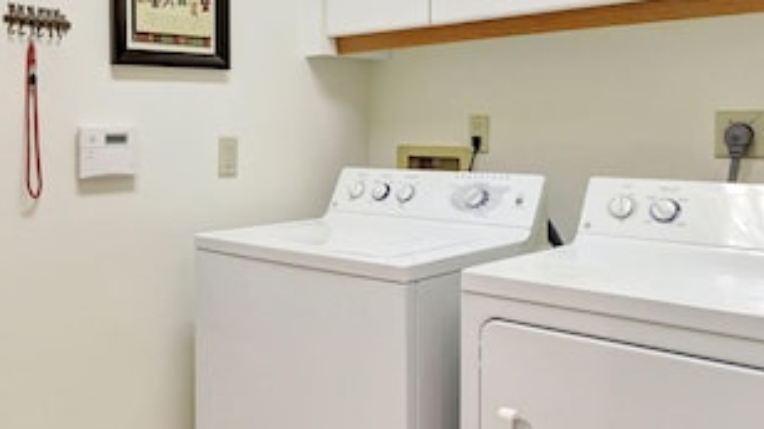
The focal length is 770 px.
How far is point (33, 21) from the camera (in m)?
1.763
